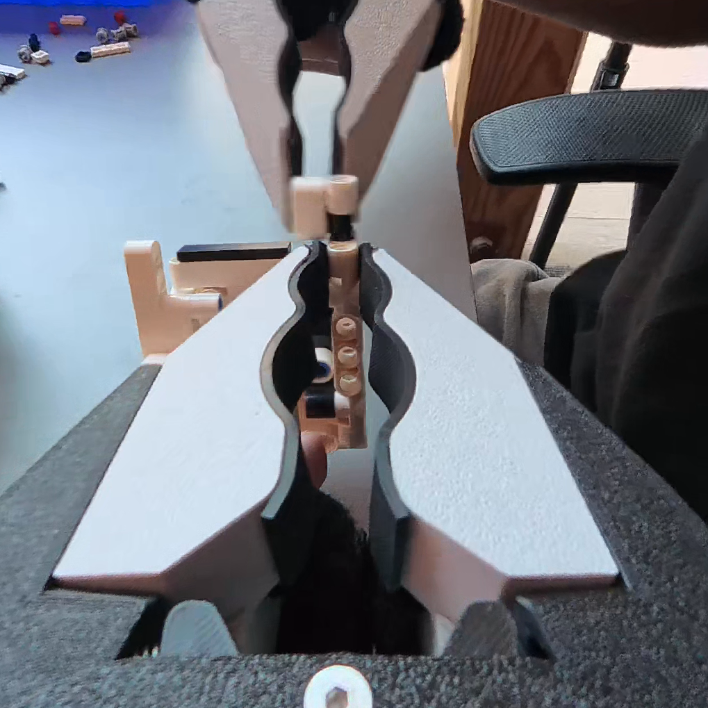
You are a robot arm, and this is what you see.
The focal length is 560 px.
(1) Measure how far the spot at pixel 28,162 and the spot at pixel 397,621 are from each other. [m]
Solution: 0.289
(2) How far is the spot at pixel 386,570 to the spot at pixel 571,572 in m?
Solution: 0.025
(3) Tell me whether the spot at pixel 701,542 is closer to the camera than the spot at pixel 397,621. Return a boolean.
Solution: True
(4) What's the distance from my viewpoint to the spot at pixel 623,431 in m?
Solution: 0.275
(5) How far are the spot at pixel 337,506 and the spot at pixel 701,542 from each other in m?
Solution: 0.115
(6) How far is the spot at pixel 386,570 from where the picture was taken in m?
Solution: 0.081
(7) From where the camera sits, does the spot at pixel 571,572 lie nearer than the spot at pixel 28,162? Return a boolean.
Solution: True
